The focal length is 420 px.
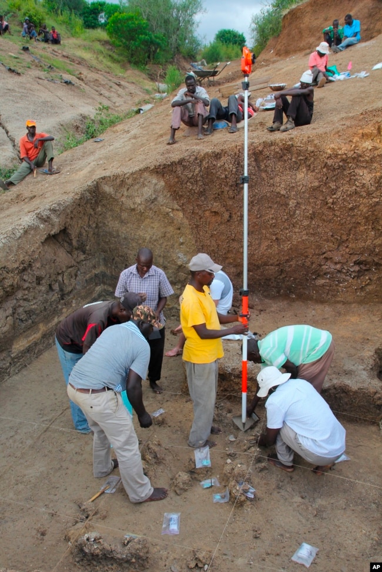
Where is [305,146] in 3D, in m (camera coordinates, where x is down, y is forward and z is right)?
(-1.73, 5.23, 1.43)

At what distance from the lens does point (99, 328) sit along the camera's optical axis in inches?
135

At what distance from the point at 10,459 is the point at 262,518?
231 cm

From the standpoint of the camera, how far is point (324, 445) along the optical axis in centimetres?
311

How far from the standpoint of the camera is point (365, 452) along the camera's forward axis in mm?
3611

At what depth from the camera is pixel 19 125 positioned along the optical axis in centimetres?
1052

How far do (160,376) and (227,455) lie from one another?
1.59 meters

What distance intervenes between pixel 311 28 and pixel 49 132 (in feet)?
27.1

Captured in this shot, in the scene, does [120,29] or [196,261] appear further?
[120,29]

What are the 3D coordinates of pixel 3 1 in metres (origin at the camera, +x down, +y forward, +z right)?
(-14.09, 20.81, -9.28)

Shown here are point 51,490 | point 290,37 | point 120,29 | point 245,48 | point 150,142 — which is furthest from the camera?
point 120,29

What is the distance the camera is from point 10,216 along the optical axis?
5914 mm

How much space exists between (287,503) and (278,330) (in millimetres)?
1322

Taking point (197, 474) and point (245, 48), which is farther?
point (245, 48)

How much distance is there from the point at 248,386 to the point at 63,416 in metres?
2.00

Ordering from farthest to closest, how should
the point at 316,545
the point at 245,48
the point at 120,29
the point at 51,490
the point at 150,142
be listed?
the point at 120,29 → the point at 150,142 → the point at 245,48 → the point at 51,490 → the point at 316,545

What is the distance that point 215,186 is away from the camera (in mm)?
5754

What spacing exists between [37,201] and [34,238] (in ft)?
3.70

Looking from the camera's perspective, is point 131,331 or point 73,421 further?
point 73,421

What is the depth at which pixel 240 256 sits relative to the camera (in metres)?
5.90

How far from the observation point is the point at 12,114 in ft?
35.9

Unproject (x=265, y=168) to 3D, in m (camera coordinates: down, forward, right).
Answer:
(-1.54, 5.48, 0.97)

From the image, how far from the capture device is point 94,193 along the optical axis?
6320 millimetres
